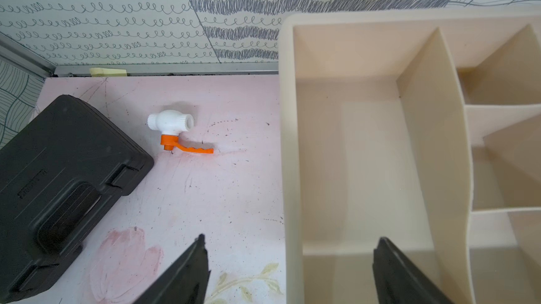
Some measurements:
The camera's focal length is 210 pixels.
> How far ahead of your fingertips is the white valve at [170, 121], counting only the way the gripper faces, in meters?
Something like 0.271 meters.
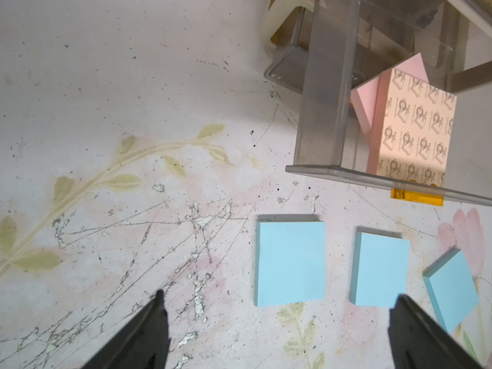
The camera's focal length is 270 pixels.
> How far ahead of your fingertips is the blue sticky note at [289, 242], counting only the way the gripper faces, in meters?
Something like 0.150 meters.
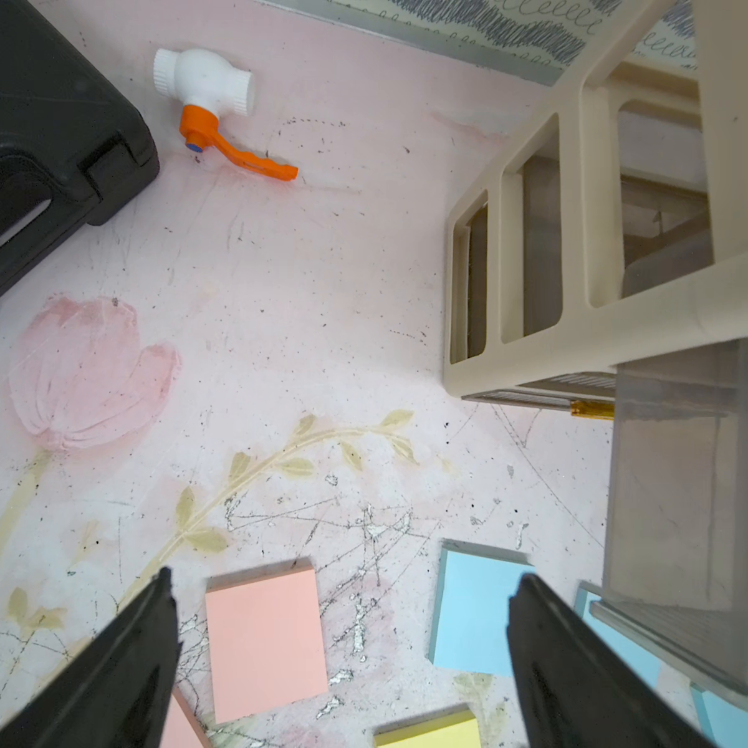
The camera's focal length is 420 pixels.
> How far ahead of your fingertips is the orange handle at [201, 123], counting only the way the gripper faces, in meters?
Something like 0.303 meters.
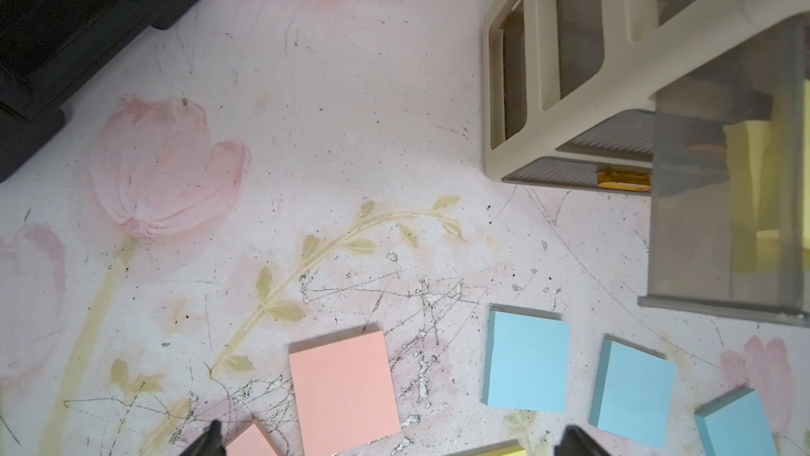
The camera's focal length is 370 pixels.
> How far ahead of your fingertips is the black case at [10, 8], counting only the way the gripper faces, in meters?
Something like 0.202 meters.
